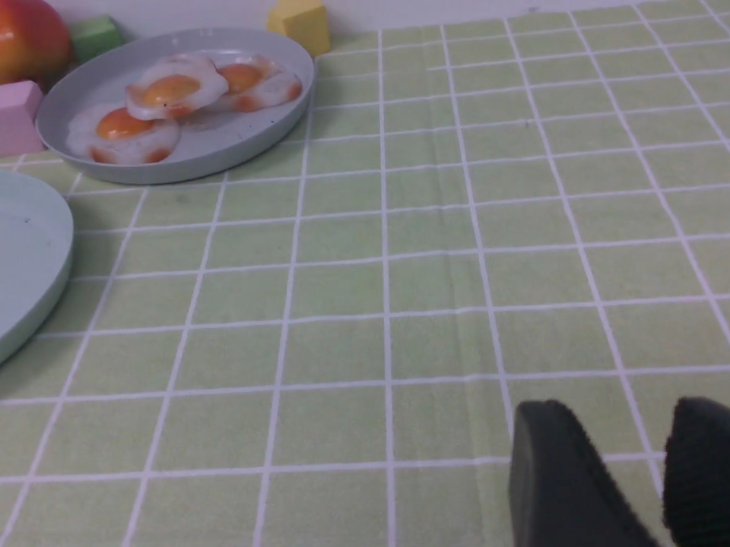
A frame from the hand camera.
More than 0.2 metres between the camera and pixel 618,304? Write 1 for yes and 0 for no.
1
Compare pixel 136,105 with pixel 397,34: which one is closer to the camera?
Pixel 136,105.
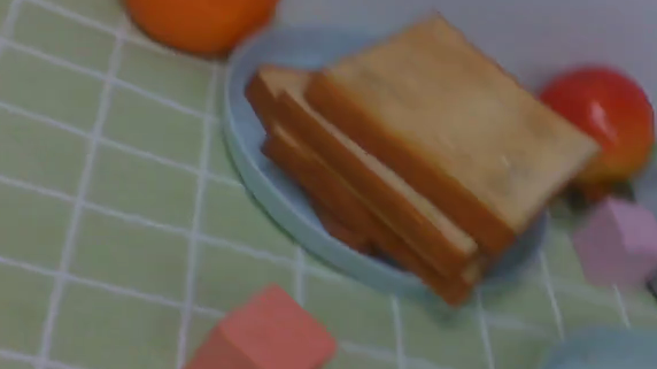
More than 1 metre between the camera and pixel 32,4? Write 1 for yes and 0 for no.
0
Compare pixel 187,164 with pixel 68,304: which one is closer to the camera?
Pixel 68,304.
